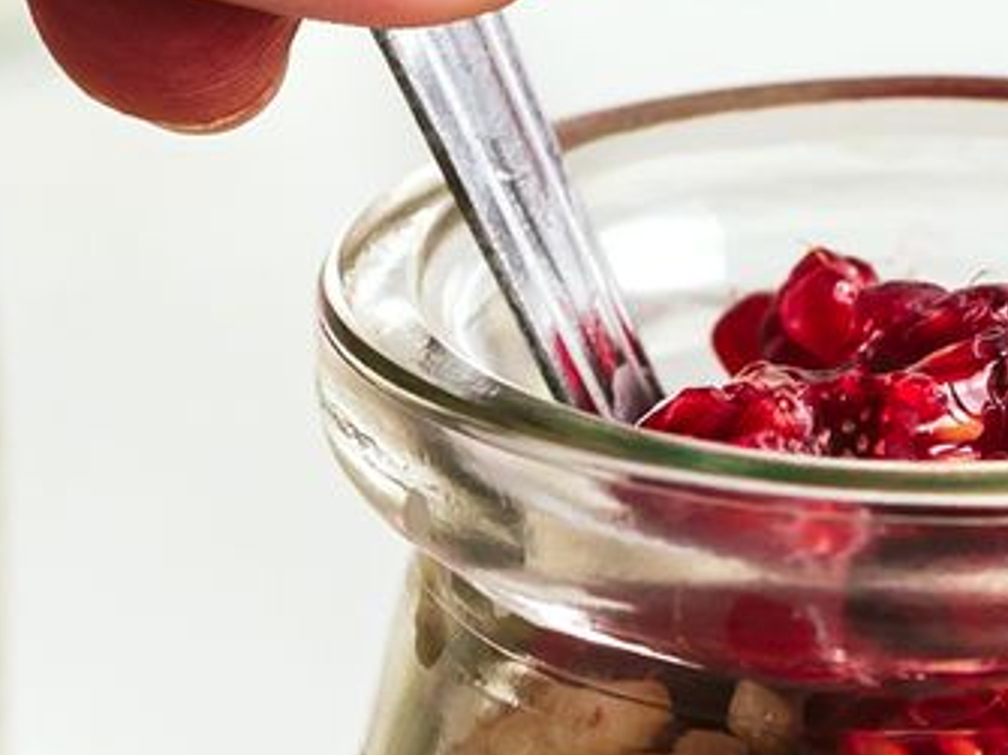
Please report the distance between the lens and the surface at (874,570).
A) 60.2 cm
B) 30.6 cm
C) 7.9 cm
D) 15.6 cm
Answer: B
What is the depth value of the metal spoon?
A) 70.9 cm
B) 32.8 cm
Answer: B
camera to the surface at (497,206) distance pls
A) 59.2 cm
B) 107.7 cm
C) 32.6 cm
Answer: C
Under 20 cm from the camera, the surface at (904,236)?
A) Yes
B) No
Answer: B
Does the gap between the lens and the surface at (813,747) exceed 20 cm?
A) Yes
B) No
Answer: A
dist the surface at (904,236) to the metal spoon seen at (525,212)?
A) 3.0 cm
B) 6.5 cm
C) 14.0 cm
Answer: A
